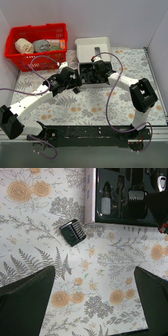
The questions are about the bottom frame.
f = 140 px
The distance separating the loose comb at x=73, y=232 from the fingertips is 0.165 m.
